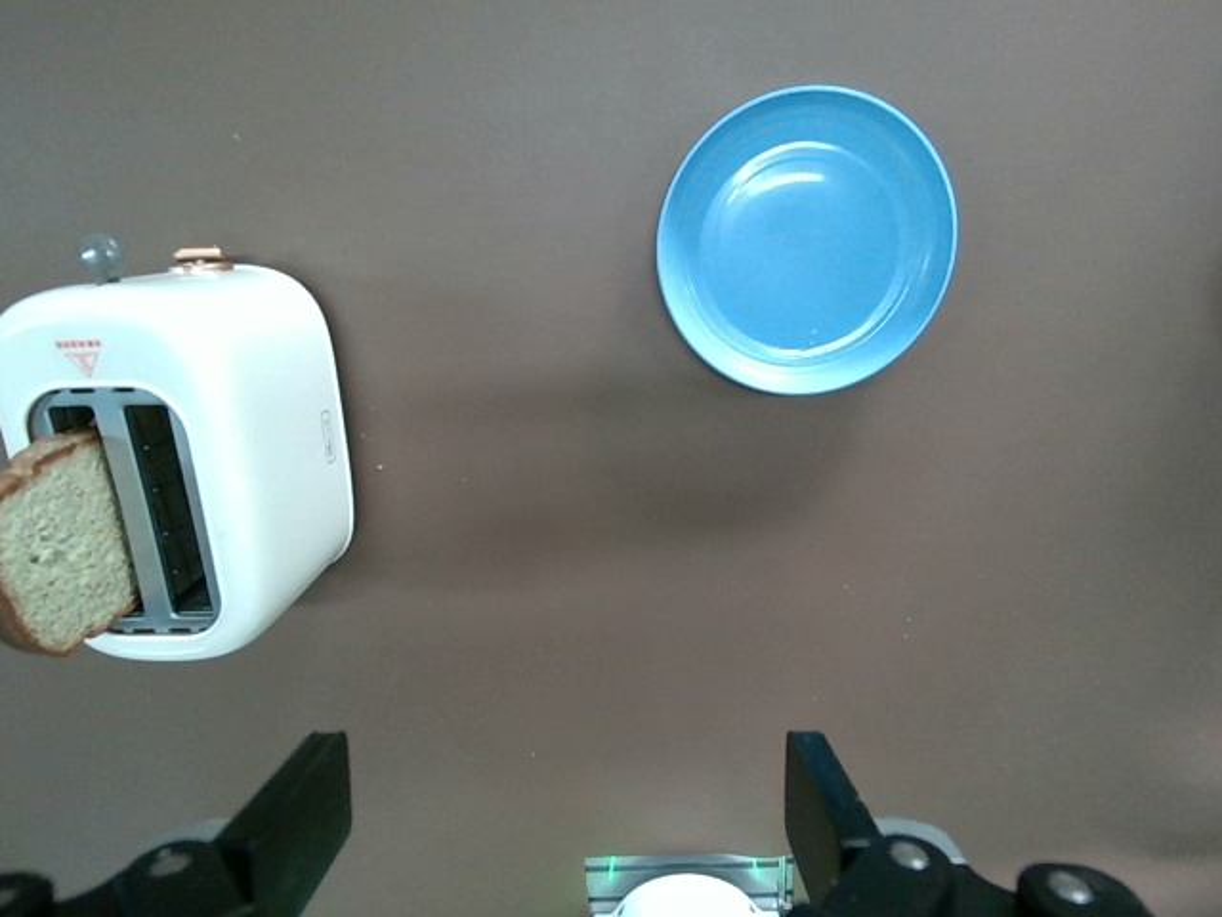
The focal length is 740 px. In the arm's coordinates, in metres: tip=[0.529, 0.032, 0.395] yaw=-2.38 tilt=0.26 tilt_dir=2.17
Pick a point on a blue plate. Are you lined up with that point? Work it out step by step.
Blue plate: pixel (808, 230)
Where the gripper would land: (625, 367)
Error right in the image ≈ 0.127 m
Error up in the image ≈ 0.094 m
Image right, in the arm's axes = (cos(yaw), sin(yaw)) = (cos(-2.38), sin(-2.38)) = (-0.724, -0.690)
Image up, in the arm's axes = (-sin(yaw), cos(yaw)) = (0.690, -0.724)
Move = error right × image right + error up × image up = 0.127 × (-0.724, -0.690) + 0.094 × (0.690, -0.724) = (-0.027, -0.156) m
Target = tip + move = (0.529, 0.032) + (-0.027, -0.156) = (0.502, -0.124) m
Length of the move = √((-0.027)² + (-0.156)²) = 0.158 m
Lined up (within 0.02 m)? 0.158 ≥ 0.02, so no
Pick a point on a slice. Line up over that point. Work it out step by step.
Slice: pixel (65, 562)
Where the gripper would land: (625, 367)
Error right in the image ≈ -0.290 m
Error up in the image ≈ -0.056 m
Image right, in the arm's axes = (cos(yaw), sin(yaw)) = (cos(-2.38), sin(-2.38)) = (-0.724, -0.690)
Image up, in the arm's axes = (-sin(yaw), cos(yaw)) = (0.690, -0.724)
Move = error right × image right + error up × image up = -0.290 × (-0.724, -0.690) + (-0.056) × (0.690, -0.724) = (0.171, 0.241) m
Target = tip + move = (0.529, 0.032) + (0.171, 0.241) = (0.700, 0.273) m
Length of the move = √(0.171² + 0.241²) = 0.296 m
Lined up before moving (within 0.02 m)? 0.296 ≥ 0.02, so no
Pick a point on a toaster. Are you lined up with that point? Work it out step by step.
Toaster: pixel (197, 363)
Where the gripper would land: (625, 367)
Error right in the image ≈ -0.222 m
Error up in the image ≈ 0.040 m
Image right, in the arm's axes = (cos(yaw), sin(yaw)) = (cos(-2.38), sin(-2.38)) = (-0.724, -0.690)
Image up, in the arm's axes = (-sin(yaw), cos(yaw)) = (0.690, -0.724)
Move = error right × image right + error up × image up = -0.222 × (-0.724, -0.690) + 0.040 × (0.690, -0.724) = (0.188, 0.124) m
Target = tip + move = (0.529, 0.032) + (0.188, 0.124) = (0.717, 0.156) m
Length of the move = √(0.188² + 0.124²) = 0.225 m
Lined up (within 0.02 m)? 0.225 ≥ 0.02, so no
